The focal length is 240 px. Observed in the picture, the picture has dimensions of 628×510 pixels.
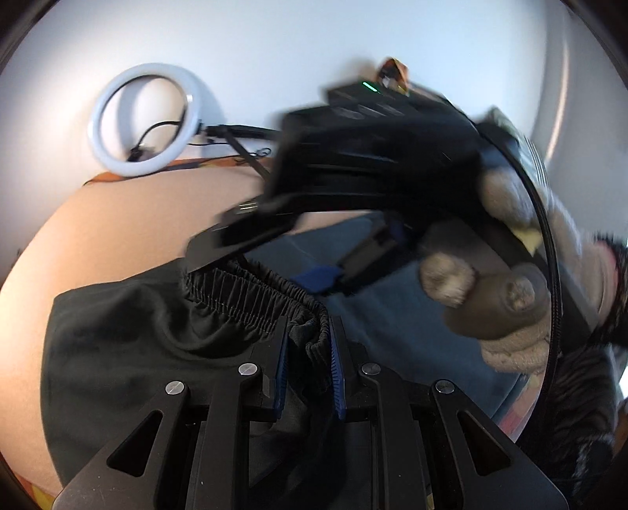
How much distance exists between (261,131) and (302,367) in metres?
0.501

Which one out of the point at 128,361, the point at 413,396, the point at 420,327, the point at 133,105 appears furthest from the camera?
the point at 133,105

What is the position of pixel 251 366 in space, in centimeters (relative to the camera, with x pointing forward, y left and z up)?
(7.5, 2.0, -3.6)

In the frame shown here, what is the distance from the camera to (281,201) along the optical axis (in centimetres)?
8.1

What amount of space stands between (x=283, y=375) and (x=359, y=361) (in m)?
0.028

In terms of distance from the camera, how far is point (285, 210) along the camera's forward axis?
8.5 cm

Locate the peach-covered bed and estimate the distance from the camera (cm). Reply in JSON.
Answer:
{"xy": [117, 219], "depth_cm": 24.6}

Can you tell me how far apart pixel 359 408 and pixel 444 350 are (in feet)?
0.516

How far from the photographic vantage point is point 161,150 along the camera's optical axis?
1.410 feet

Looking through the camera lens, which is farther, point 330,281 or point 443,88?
point 443,88

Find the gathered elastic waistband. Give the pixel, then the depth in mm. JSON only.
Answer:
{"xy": [251, 298], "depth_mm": 129}

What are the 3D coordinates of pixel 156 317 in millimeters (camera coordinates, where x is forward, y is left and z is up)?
(143, 110, -40)

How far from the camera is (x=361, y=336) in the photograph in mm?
176

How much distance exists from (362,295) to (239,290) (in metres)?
0.117

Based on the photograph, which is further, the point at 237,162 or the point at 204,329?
the point at 237,162

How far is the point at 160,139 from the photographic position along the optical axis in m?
0.410

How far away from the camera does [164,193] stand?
0.315 m

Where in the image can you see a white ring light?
[145,117]

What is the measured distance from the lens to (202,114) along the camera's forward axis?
414 mm

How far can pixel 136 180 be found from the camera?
13.55 inches
